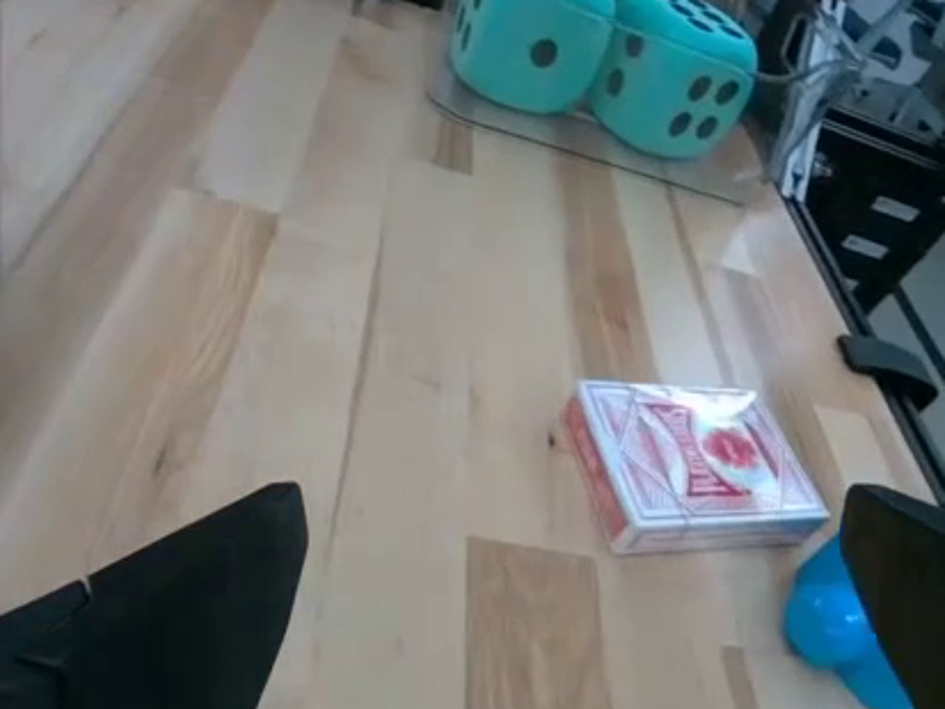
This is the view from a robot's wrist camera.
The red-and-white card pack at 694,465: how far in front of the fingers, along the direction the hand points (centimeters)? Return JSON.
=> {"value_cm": 15.7}
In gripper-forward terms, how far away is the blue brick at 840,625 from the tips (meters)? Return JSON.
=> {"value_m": 0.109}
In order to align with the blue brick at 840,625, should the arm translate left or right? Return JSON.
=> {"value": "right"}
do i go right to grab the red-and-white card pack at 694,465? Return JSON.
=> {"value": true}
